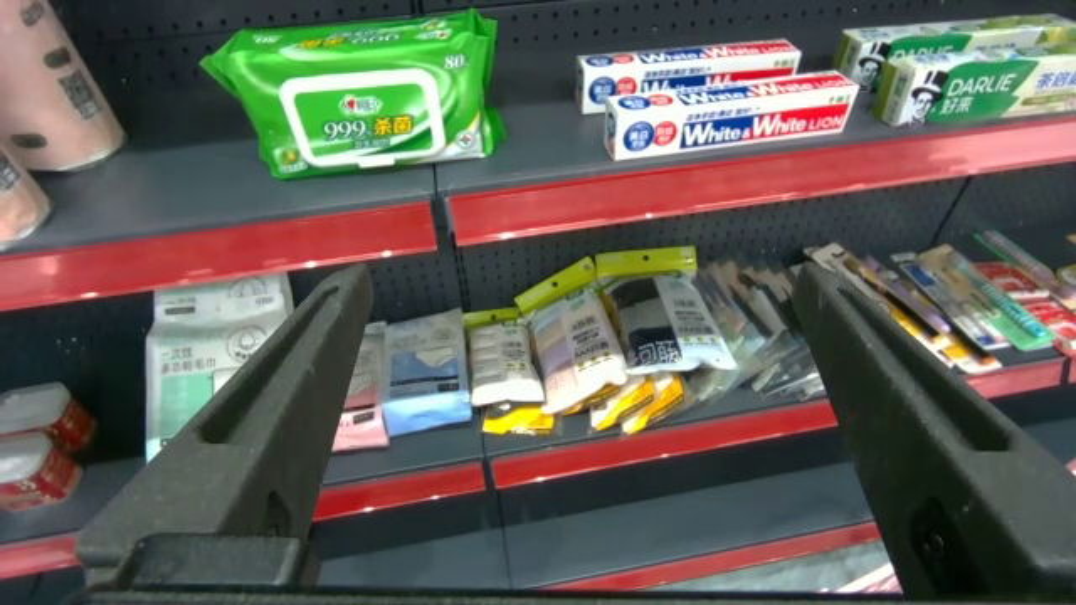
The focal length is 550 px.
Which image direction, left or right, takes a centred tool away from the green wipes pack at pixel 360,93?
Answer: right
Suppose a leash fixed at the camera lets a toy go as far as the green wipes pack at pixel 360,93 at most. Could the toy get to the wet wipes pack at pixel 427,400?
Answer: no
A list sorted from nearest to farthest from the camera puts the wet wipes pack at pixel 427,400 before the green wipes pack at pixel 360,93. Is that order correct or wrong?
Answer: wrong
